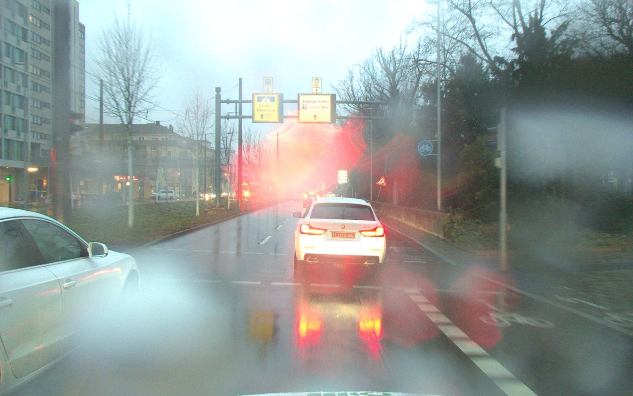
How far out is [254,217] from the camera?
32.8 meters

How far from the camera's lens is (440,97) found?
21.8 metres

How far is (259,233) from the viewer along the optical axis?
379 inches

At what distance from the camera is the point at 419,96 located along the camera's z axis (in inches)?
859

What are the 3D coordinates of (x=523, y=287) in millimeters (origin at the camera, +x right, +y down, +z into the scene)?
(3757, 1645, 9906)

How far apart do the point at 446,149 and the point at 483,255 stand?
379 inches

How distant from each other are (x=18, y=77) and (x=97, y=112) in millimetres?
9612

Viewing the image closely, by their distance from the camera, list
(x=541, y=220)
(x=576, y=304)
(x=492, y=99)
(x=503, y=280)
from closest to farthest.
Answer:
(x=576, y=304), (x=503, y=280), (x=541, y=220), (x=492, y=99)

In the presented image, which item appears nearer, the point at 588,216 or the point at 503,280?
the point at 503,280

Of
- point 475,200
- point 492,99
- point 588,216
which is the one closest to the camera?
point 588,216

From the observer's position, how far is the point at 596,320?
7230mm

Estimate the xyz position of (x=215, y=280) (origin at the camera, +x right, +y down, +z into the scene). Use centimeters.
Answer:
(-197, 150, 983)

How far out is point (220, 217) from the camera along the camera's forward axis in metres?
30.5

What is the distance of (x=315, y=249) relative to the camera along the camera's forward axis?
382 inches

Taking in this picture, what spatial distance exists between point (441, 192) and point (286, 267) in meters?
18.2

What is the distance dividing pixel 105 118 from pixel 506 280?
1373 cm

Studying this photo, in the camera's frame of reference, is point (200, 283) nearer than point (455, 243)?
Yes

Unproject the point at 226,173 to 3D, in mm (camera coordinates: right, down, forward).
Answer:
(-5815, -1217, 32453)

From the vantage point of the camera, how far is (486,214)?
58.1 ft

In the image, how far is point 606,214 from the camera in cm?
1637

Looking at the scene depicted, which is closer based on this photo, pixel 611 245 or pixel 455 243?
pixel 611 245

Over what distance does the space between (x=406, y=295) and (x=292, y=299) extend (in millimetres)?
2035

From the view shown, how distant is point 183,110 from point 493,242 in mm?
21974
